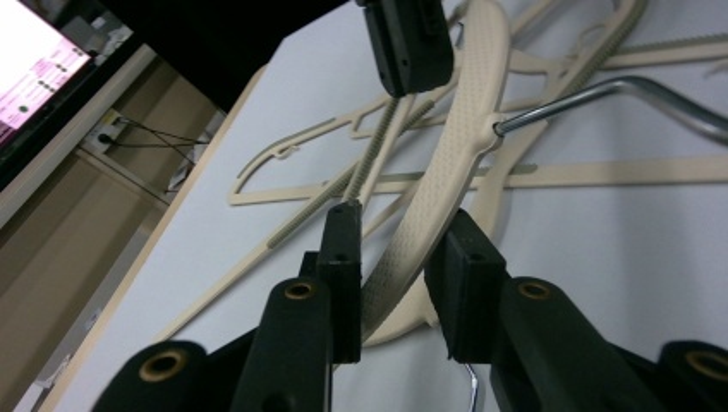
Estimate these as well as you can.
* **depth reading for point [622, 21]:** 7.8 inches
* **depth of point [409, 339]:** 6.8 inches
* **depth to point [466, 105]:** 3.5 inches
